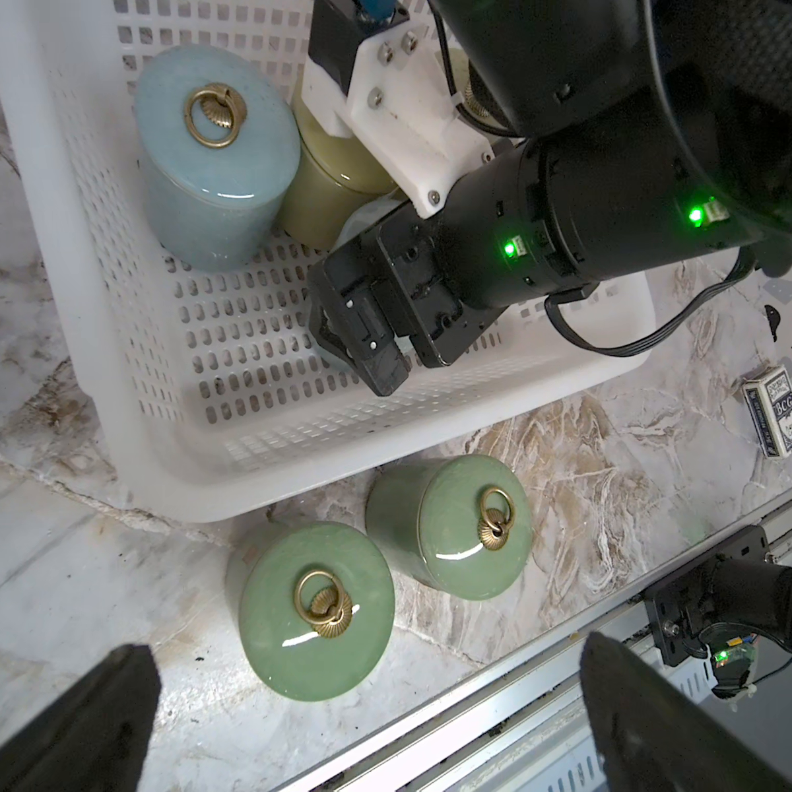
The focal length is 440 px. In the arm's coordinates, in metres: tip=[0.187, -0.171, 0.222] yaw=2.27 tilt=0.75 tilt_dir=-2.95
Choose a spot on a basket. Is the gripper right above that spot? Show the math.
Basket: pixel (233, 422)
Going straight down, the gripper lands at: (257, 569)
Error right in the picture ≈ -0.004 m
Error up in the picture ≈ 0.076 m
Picture right, in the arm's axes = (cos(yaw), sin(yaw)) = (cos(2.27), sin(2.27)) = (-0.644, 0.765)
Picture up, in the arm's axes = (-sin(yaw), cos(yaw)) = (-0.765, -0.644)
Move = error right * picture right + error up * picture up = -0.004 * (-0.644, 0.765) + 0.076 * (-0.765, -0.644) = (-0.056, -0.052) m
Target = tip + move = (0.187, -0.171) + (-0.056, -0.052) = (0.131, -0.223) m
Length of the move = sqrt((-0.056)^2 + (-0.052)^2) = 0.076 m
Lined up (within 0.02 m)? 0.076 >= 0.02, so no
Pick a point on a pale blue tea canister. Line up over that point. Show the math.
Pale blue tea canister: pixel (212, 117)
Going straight down, the gripper lands at: (257, 569)
Error right in the picture ≈ -0.033 m
Error up in the picture ≈ 0.195 m
Picture right, in the arm's axes = (cos(yaw), sin(yaw)) = (cos(2.27), sin(2.27)) = (-0.644, 0.765)
Picture up, in the arm's axes = (-sin(yaw), cos(yaw)) = (-0.765, -0.644)
Move = error right * picture right + error up * picture up = -0.033 * (-0.644, 0.765) + 0.195 * (-0.765, -0.644) = (-0.128, -0.151) m
Target = tip + move = (0.187, -0.171) + (-0.128, -0.151) = (0.059, -0.322) m
Length of the move = sqrt((-0.128)^2 + (-0.151)^2) = 0.198 m
Lined up already (within 0.02 m)? 0.198 >= 0.02, so no
